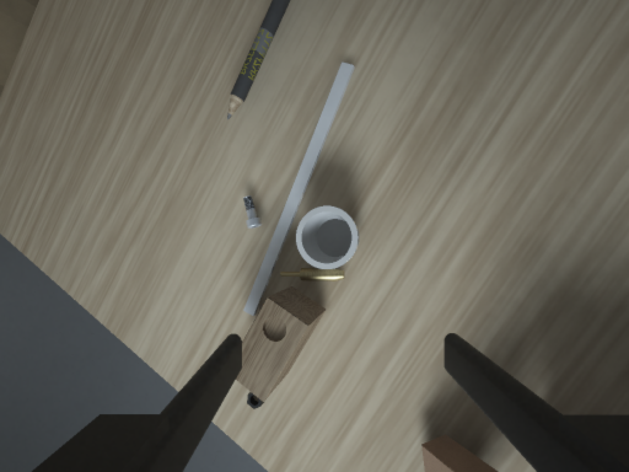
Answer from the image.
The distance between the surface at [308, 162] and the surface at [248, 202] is 0.060 metres.
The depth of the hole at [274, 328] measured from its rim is 0.004 metres.
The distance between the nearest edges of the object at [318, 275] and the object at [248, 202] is 0.042 metres.
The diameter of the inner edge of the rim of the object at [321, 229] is 0.036 metres.
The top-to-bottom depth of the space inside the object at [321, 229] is 0.031 metres.
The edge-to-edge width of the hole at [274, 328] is 0.017 metres.
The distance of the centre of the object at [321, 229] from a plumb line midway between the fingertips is 0.061 metres.
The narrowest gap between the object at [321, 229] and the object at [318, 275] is 0.004 metres.
